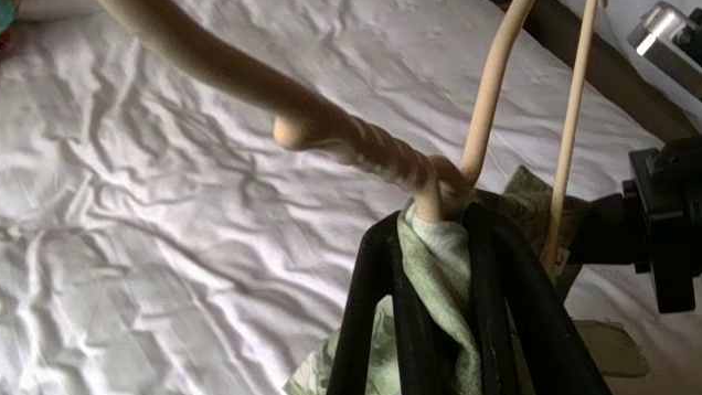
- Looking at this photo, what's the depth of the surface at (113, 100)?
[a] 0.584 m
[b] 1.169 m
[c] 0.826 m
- c
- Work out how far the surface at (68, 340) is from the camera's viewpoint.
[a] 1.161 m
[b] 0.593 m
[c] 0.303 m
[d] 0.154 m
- b
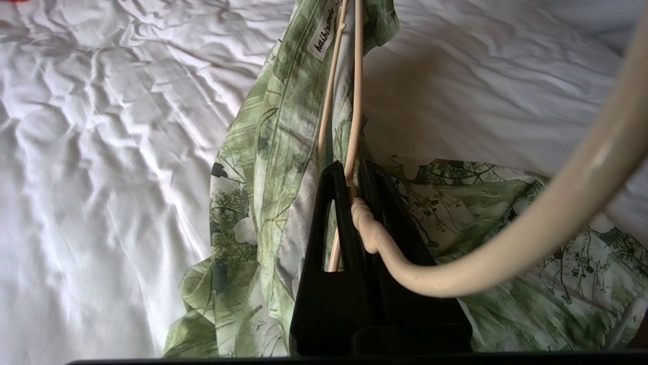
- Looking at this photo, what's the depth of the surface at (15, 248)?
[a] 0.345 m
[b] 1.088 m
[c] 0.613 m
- a
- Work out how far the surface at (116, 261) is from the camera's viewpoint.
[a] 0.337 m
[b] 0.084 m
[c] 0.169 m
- a
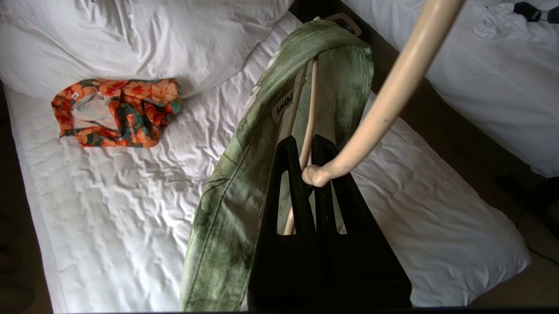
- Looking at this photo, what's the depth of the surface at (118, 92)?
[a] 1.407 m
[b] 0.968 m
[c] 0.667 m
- b
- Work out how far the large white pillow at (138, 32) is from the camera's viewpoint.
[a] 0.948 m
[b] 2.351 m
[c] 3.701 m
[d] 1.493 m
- a
